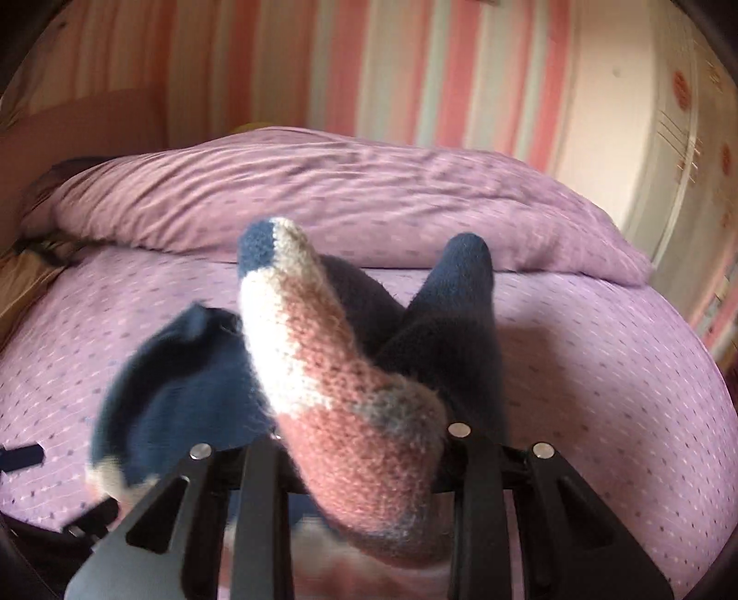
[request] Which lies at a shorter distance from the camera: the bed at (600,369) or the sweater at (342,393)? Answer in a sentence.
[reply] The nearer to the camera, of the bed at (600,369) and the sweater at (342,393), is the sweater.
[request] What's the distance from my viewpoint to the striped wall at (392,69)? Answer in a sentence.
[reply] The distance from the camera to the striped wall at (392,69) is 0.976m.
[request] How much more depth does the spot at pixel (543,327) have than the spot at pixel (226,468)? Answer in a sentence.
[reply] From the camera, the spot at pixel (543,327) is more distant than the spot at pixel (226,468) by 0.338m.
